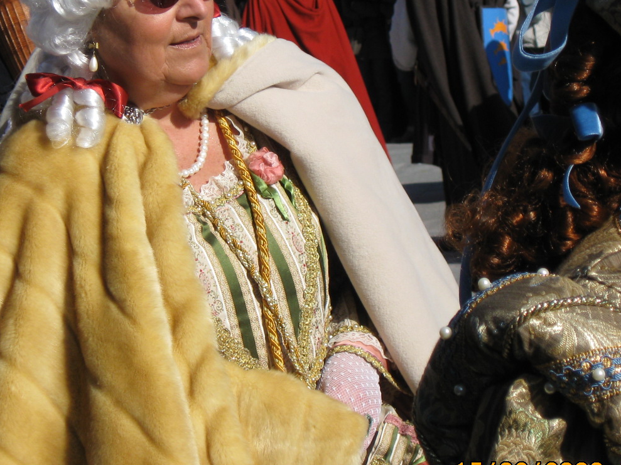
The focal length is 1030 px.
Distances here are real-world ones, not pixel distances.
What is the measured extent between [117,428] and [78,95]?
0.68 m

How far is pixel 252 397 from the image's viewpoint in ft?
6.29

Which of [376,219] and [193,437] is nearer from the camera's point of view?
[193,437]

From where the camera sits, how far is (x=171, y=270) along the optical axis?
1.89m

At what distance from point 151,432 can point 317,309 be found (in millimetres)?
595

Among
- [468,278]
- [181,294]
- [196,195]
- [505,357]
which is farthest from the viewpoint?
[196,195]

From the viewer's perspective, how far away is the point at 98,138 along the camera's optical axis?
6.62 ft

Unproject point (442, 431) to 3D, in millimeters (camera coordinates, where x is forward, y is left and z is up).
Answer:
(1354, -171, -257)

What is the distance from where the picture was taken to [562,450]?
4.02ft

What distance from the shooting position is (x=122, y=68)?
216cm

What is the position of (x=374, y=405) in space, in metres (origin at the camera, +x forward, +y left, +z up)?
(2.19, -0.13, -0.36)

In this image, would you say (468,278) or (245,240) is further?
(245,240)

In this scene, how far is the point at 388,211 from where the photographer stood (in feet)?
7.62

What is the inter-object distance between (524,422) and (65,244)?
3.35ft

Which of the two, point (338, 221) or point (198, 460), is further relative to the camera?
point (338, 221)

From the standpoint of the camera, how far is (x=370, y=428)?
2.17 meters

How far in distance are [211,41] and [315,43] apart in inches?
176

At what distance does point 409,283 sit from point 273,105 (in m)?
0.50

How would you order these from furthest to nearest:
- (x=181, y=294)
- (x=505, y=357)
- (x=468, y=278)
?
(x=181, y=294) > (x=468, y=278) > (x=505, y=357)

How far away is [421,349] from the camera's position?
7.40 feet

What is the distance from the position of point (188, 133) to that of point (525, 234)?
105 centimetres

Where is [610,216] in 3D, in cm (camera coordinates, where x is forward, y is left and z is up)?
(141, -40, 2)

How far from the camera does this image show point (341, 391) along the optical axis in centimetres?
216
